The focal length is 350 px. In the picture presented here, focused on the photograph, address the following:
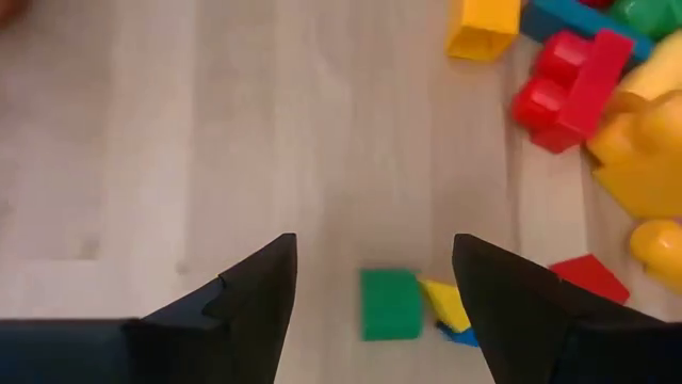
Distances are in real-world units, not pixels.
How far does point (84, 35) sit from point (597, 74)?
0.947 feet

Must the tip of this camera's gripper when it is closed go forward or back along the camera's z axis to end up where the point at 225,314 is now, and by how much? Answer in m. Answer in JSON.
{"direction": "back", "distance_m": 0.050}

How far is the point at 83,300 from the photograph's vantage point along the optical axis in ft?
0.59

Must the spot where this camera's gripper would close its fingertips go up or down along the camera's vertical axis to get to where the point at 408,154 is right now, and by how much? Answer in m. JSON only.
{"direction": "up", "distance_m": 0.044}

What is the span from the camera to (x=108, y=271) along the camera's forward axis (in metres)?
0.18

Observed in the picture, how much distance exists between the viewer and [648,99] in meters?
0.18

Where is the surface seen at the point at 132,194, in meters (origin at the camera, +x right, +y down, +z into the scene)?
(-0.117, -0.001, 0.189)

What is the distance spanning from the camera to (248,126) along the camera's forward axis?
0.20 meters

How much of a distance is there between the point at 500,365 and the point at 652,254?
0.17 m

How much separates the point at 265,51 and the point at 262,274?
6.65 inches

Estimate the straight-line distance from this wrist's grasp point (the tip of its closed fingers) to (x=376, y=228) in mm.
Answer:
88

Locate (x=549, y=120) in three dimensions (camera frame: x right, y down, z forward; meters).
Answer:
(0.114, -0.042, 0.189)

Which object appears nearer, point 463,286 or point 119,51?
point 463,286

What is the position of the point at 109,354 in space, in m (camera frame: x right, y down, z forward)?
(-0.024, 0.016, 0.035)

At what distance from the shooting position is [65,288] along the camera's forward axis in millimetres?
180

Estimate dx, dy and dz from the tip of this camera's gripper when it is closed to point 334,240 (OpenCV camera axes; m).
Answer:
(-0.016, 0.006, 0.085)

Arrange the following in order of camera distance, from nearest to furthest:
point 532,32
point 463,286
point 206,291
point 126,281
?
point 206,291 < point 463,286 < point 126,281 < point 532,32

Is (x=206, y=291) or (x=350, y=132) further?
(x=350, y=132)

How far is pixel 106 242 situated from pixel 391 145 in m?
0.17

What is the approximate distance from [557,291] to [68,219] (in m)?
0.22

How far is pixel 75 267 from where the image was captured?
0.18m

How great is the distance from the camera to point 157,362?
39 mm

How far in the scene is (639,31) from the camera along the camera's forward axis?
7.77 inches

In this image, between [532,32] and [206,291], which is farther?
[532,32]

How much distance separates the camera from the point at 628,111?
186 mm

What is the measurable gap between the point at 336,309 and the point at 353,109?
0.379ft

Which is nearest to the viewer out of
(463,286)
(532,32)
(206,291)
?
(206,291)
